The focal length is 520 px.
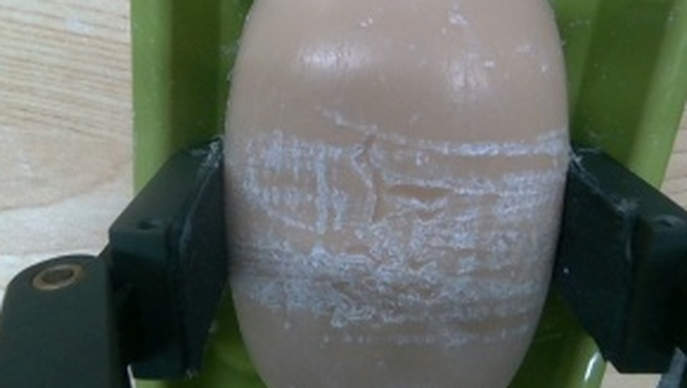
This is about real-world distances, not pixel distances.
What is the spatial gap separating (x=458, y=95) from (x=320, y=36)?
2.0 cm

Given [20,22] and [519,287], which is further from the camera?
[20,22]

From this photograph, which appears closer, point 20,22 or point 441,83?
point 441,83

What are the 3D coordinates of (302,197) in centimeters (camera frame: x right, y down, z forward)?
(-0.6, 0.0, 7.3)

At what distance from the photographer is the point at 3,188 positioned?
130 millimetres

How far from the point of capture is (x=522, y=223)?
2.95 inches

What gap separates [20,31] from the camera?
0.117 metres

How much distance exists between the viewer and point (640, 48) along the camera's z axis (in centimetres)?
8.6

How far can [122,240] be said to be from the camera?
6.5 centimetres

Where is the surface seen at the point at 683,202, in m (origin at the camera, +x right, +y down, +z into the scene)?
(0.085, 0.002, 0.127)

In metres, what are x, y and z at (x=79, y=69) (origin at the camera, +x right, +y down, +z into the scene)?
(-0.062, -0.029, 0.119)

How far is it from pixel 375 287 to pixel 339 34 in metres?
0.036

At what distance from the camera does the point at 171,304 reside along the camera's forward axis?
68mm

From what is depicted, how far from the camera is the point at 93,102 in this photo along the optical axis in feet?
0.401

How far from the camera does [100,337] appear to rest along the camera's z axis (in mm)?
57

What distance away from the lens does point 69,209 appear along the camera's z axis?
132mm

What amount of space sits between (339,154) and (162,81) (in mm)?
35

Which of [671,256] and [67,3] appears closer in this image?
[671,256]

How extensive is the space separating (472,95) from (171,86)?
0.050 m

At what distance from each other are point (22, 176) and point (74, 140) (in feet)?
0.057
